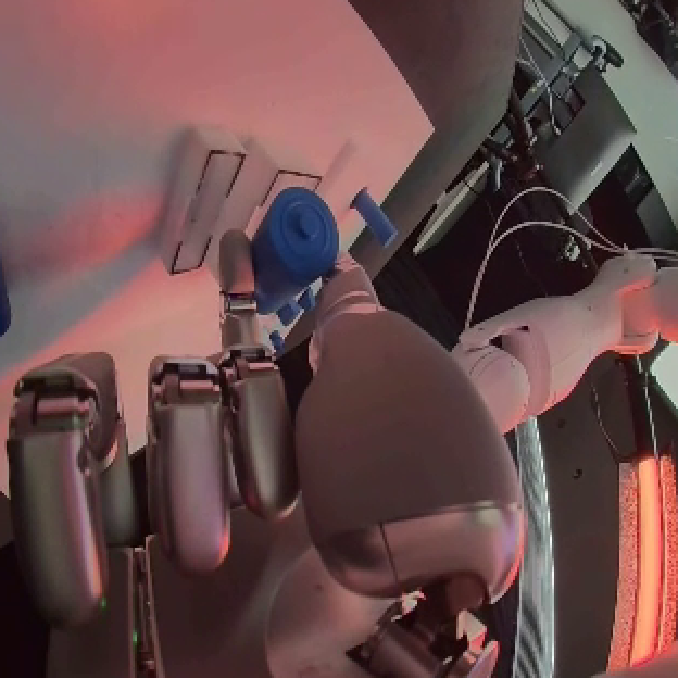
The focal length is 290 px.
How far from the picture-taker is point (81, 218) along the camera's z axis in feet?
0.236

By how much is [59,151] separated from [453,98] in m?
0.336

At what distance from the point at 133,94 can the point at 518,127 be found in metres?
0.851

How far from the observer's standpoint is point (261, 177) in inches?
4.49

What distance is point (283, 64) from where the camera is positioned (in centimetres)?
9.6

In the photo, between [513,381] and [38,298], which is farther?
[513,381]

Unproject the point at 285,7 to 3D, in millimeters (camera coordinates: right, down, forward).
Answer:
(-15, -95, 77)

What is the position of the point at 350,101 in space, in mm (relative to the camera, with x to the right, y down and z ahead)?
(10, -109, 147)

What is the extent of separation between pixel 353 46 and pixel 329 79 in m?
0.018

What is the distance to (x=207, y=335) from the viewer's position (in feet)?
0.732

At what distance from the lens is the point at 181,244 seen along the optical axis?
110 millimetres

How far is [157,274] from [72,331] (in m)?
0.049

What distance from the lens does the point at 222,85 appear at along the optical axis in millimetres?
84

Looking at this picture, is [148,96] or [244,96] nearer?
[148,96]

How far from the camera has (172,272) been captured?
11.7 cm

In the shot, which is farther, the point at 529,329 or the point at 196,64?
the point at 529,329

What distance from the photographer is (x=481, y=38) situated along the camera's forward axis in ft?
0.670
